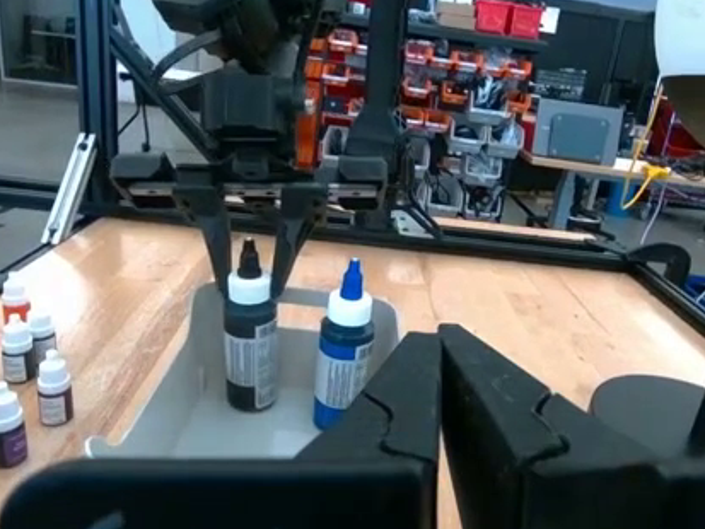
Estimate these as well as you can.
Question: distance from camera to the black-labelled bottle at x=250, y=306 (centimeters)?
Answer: about 35.1 cm

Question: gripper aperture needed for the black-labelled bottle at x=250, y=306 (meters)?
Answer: about 0.033 m

